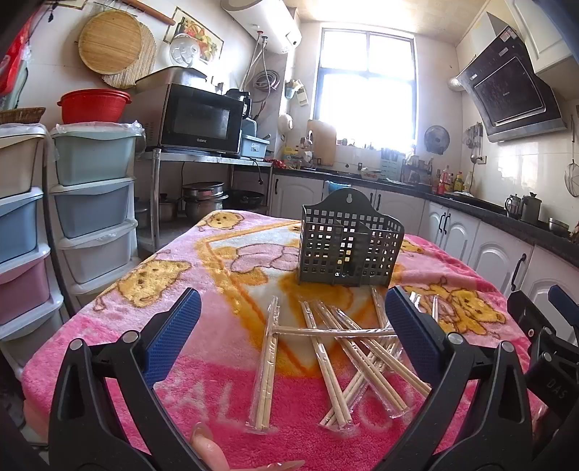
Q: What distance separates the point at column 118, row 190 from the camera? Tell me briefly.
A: Approximately 56.7 cm.
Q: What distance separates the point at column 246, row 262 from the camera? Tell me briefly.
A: Approximately 42.3 cm.
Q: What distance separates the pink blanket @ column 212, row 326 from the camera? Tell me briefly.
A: Approximately 23.9 cm.
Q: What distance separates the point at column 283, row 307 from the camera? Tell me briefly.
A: Approximately 29.8 cm.
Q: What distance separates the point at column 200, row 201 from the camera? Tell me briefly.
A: Approximately 104.9 cm.
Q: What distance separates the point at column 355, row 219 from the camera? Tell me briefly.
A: Approximately 41.4 cm.
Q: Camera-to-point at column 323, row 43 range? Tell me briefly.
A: 196.5 cm from the camera.
